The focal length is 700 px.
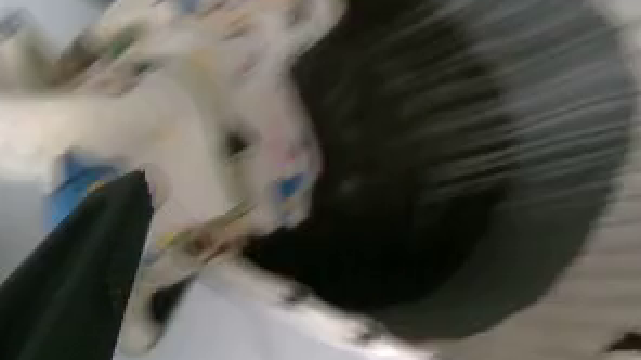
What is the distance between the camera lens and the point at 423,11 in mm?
723

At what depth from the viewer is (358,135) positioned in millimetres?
789

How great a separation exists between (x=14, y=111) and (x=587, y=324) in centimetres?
37.3

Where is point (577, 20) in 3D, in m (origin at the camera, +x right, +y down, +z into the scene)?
(0.241, -0.151, 0.652)

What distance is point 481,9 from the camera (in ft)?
2.277

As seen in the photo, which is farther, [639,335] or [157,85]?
[639,335]

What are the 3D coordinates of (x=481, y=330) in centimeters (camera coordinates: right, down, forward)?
(12.0, 11.2, 51.5)

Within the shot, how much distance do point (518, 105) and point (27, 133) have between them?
62.3 centimetres

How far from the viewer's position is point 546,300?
1.727ft

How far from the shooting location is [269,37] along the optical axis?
31.2 cm

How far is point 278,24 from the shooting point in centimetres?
31.9

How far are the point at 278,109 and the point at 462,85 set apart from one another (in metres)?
0.493

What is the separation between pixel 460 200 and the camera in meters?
0.769

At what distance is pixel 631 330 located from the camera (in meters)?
0.414

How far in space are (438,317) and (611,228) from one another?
162mm

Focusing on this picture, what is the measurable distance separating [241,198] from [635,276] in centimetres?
33.4

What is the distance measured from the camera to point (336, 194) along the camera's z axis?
0.779 meters

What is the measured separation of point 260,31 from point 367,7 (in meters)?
0.426

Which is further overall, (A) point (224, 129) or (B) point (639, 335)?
(B) point (639, 335)

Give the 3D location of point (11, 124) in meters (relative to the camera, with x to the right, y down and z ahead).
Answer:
(-0.095, -0.017, 0.220)
